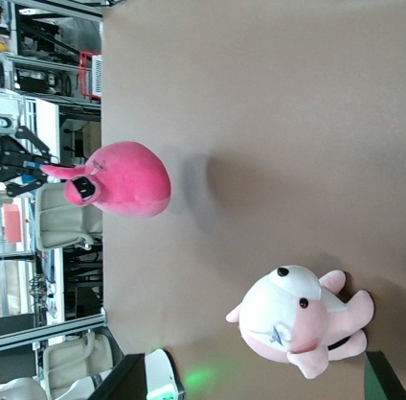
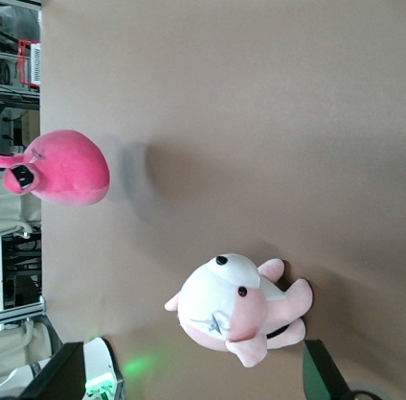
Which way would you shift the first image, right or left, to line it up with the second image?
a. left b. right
a
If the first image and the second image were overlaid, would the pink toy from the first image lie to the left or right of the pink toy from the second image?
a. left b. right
b
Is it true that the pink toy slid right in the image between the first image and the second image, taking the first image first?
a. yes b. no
b
